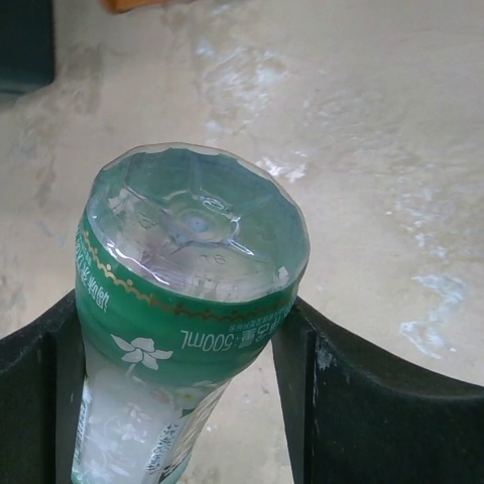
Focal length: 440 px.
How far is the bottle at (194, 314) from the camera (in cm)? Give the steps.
True size ≈ 5.5 cm
Opposite edges: (77, 313), (284, 316)
Apparent size = √((284 - 77)² + (316 - 313)²) = 207 px
Depth = focal length × true size / apparent size = 440 × 5.5 / 207 = 11.7 cm
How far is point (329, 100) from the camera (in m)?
0.332
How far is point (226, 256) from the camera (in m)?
0.108
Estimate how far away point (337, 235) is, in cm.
33.7
